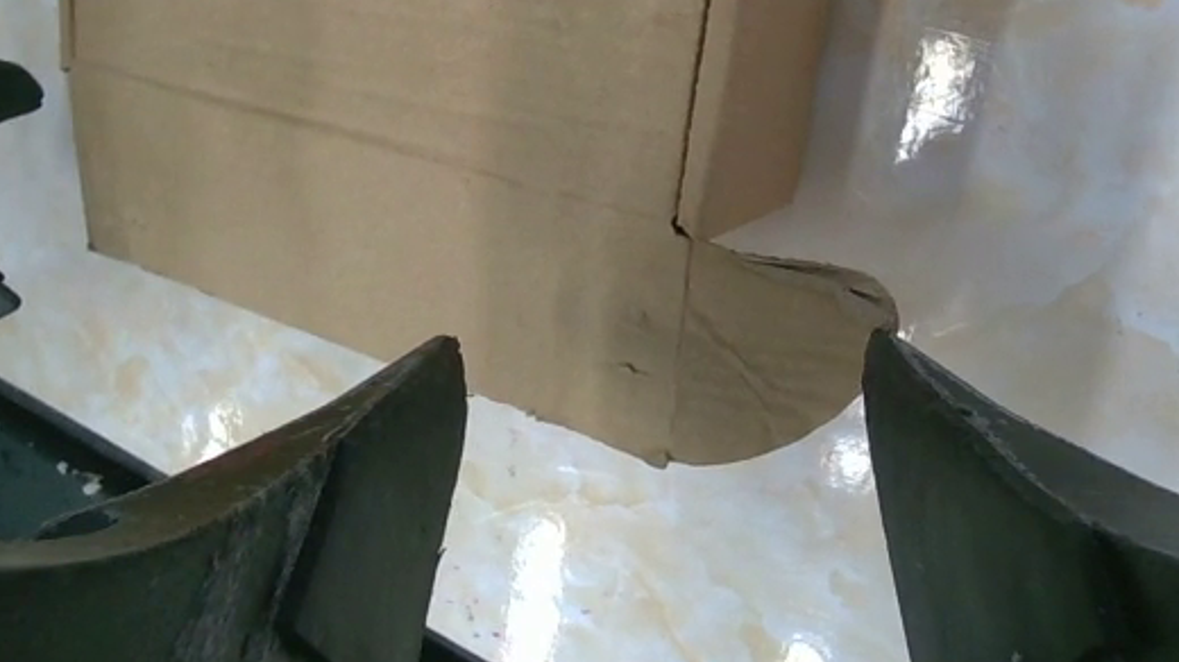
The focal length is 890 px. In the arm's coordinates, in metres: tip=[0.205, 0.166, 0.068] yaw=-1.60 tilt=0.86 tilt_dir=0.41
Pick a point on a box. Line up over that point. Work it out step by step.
Box: pixel (418, 23)
Going straight down, the gripper lands at: (693, 339)
Error right in the picture ≈ -0.055 m
Error up in the picture ≈ 0.056 m
Picture right, in the arm's axes = (cos(yaw), sin(yaw)) = (cos(-1.60), sin(-1.60)) = (-0.029, -1.000)
Picture up, in the arm's axes = (-sin(yaw), cos(yaw)) = (1.000, -0.029)
Move = error right × picture right + error up × picture up = -0.055 × (-0.029, -1.000) + 0.056 × (1.000, -0.029) = (0.058, 0.053) m
New position = tip + move = (0.205, 0.166) + (0.058, 0.053) = (0.263, 0.219) m
Distance to move = √(0.058² + 0.053²) = 0.079 m
Already lined up (within 0.02 m)? 0.079 ≥ 0.02, so no
